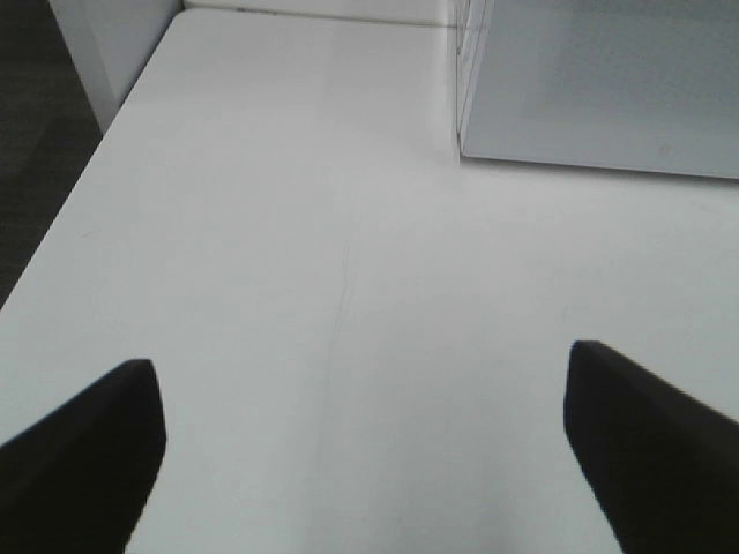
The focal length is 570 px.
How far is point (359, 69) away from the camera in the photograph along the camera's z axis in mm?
656

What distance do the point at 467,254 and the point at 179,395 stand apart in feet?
0.820

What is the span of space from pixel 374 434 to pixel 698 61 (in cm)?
38.1

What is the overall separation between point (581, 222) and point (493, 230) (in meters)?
0.079

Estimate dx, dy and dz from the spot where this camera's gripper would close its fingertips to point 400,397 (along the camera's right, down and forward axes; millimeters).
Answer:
(23, 70, 276)

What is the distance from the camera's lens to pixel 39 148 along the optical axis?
6.691ft

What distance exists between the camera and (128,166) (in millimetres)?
546

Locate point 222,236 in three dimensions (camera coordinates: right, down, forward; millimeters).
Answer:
(-125, -14, 492)

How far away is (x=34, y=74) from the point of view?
7.620ft

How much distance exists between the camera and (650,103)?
1.593 feet

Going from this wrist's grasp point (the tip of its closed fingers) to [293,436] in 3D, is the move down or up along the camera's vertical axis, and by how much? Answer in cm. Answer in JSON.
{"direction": "down", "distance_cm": 9.1}

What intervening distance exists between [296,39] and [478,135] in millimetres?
296

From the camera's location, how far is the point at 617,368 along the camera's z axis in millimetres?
104

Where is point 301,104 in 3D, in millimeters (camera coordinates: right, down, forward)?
(-70, -158, 613)

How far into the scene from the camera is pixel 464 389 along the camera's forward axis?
15.83 inches

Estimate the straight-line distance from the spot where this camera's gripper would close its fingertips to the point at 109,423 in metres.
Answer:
0.050

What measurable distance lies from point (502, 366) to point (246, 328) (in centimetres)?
19.2

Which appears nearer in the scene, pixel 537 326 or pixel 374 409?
pixel 374 409

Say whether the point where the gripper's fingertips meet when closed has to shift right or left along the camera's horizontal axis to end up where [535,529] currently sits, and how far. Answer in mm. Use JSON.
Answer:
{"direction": "right", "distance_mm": 100}

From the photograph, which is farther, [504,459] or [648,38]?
[648,38]

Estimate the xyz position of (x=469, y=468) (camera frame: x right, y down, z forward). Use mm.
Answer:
(65, 138, 367)

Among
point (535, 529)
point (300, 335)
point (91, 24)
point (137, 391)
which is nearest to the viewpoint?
point (137, 391)

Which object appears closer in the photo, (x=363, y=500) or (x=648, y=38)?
(x=363, y=500)

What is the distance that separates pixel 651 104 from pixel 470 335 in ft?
0.835

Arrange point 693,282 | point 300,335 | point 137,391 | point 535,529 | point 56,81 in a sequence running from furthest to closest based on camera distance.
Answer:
point 56,81
point 693,282
point 300,335
point 535,529
point 137,391

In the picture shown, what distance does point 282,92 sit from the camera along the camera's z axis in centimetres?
62.5

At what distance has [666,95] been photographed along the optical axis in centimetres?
47.9
